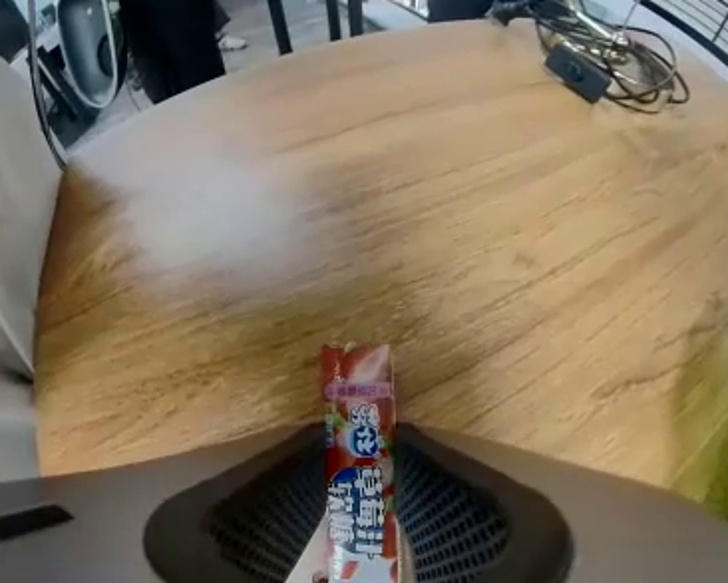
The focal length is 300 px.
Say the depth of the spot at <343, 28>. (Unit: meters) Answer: 1.542 meters.
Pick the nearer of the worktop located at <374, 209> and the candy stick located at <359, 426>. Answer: The candy stick.
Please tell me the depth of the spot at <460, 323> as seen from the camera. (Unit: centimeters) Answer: 13.0 centimeters.
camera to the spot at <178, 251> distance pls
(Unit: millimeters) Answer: 151 millimeters.
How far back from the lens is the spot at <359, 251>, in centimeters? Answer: 14.6 centimeters.
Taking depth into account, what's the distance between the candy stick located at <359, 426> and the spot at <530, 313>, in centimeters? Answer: 9.2 centimeters.
